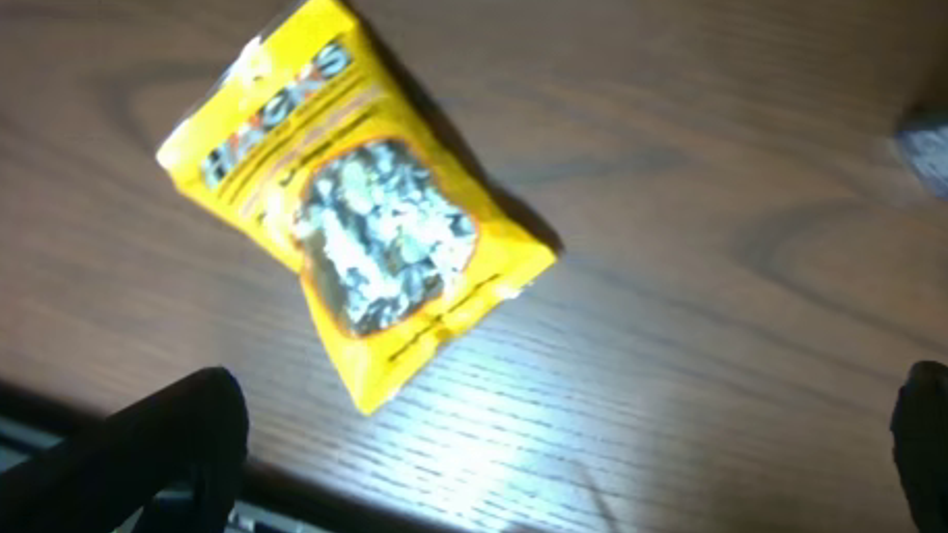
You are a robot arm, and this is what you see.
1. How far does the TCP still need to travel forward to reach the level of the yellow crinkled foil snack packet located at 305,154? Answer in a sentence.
Projected onto the approach axis, the distance from the fingertips to the yellow crinkled foil snack packet located at 305,154 comes to 19.9 cm.
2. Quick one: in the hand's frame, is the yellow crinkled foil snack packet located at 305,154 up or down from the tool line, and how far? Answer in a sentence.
In the gripper frame, the vertical correction needed to align with the yellow crinkled foil snack packet located at 305,154 is 4.6 cm down.
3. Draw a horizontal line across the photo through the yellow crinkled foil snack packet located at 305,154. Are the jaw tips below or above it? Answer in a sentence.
In the photo, the jaw tips are below the yellow crinkled foil snack packet located at 305,154.
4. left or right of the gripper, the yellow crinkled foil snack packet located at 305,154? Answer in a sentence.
The side of the gripper that the yellow crinkled foil snack packet located at 305,154 is on is the left.
